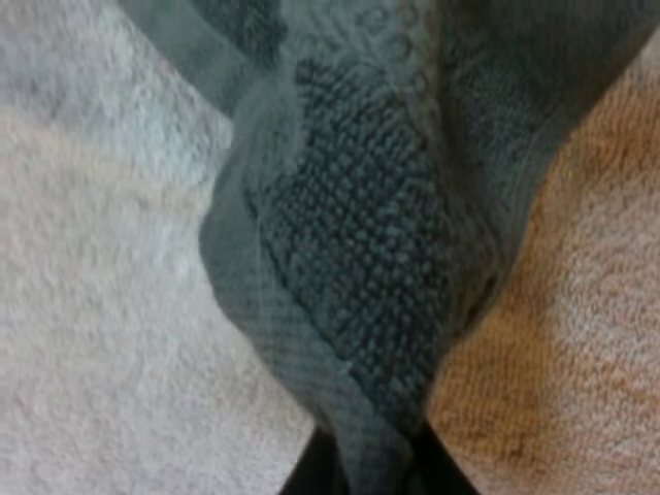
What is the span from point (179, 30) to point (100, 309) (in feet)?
0.318

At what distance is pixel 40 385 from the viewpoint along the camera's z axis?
0.224 m

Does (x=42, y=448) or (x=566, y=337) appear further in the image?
(x=42, y=448)

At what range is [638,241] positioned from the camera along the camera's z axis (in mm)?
195

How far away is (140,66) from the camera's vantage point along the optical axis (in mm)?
203

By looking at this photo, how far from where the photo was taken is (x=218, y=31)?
199mm

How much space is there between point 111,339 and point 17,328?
0.034 meters

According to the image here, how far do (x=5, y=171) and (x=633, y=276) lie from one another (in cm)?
20.7

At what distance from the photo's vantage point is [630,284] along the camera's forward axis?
197 millimetres

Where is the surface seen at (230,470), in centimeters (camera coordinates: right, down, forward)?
(-3.7, 7.5, 22.2)

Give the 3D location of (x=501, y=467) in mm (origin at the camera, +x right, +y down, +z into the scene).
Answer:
(55, 70, 210)

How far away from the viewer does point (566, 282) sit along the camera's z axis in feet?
0.654

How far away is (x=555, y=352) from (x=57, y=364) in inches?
6.67

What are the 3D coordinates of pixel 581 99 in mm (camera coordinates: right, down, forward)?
(74, -48, 193)

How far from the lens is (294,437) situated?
0.217 m

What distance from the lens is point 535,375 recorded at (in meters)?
0.205

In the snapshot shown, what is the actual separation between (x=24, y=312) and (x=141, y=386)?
4.8cm

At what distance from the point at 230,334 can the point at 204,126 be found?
70mm

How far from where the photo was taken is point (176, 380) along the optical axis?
218 millimetres
